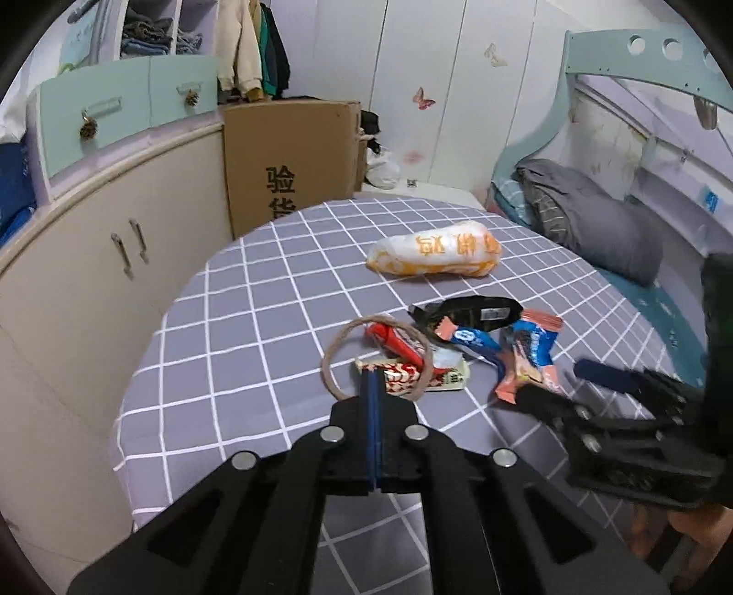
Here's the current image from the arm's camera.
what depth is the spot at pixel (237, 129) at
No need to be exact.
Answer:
0.74 m.
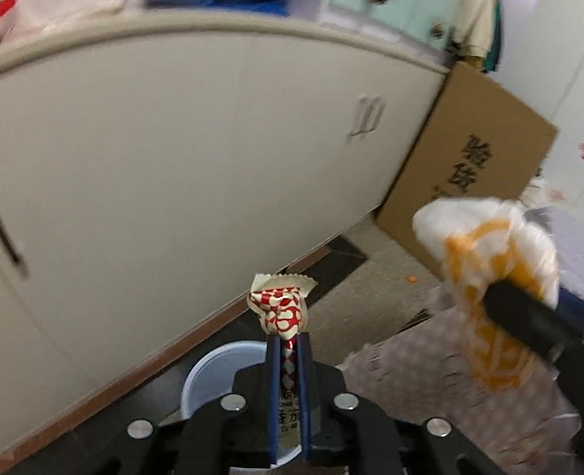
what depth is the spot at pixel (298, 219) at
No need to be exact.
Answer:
0.80 m.
